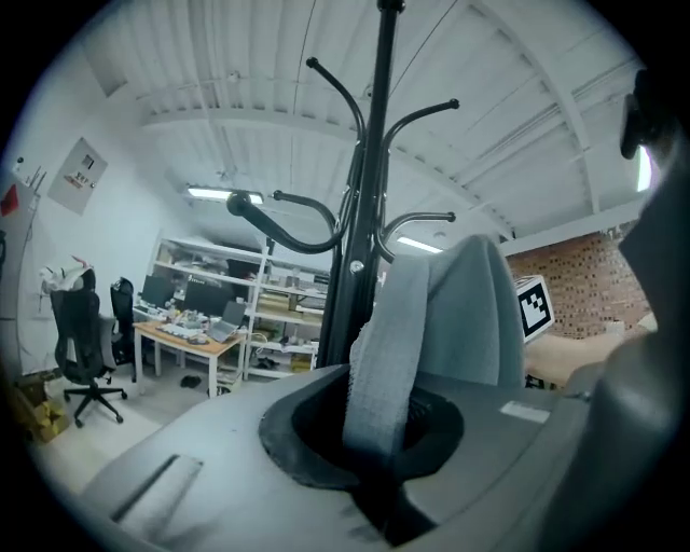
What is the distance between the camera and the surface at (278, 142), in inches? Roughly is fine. 55 inches
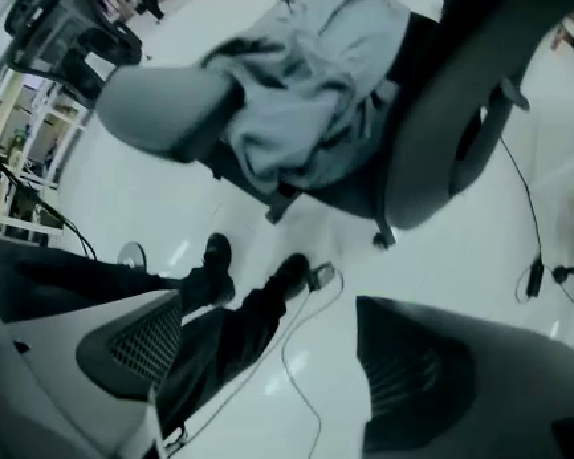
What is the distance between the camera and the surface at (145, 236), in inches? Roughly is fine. 38 inches
